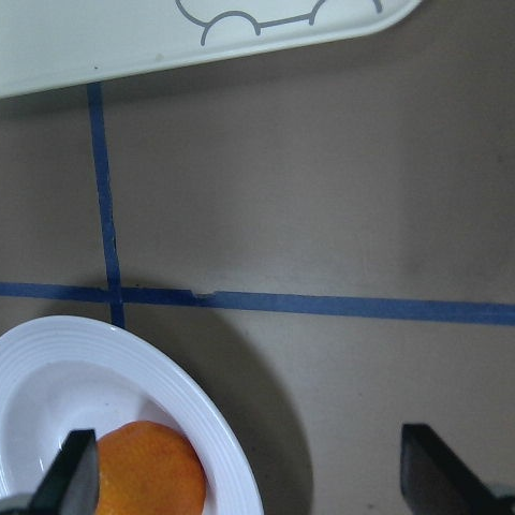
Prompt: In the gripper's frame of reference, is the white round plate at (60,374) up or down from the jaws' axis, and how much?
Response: 2.9 cm down

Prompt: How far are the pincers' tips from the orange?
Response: 11.9 cm

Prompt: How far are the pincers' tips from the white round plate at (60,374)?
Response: 18.7 cm

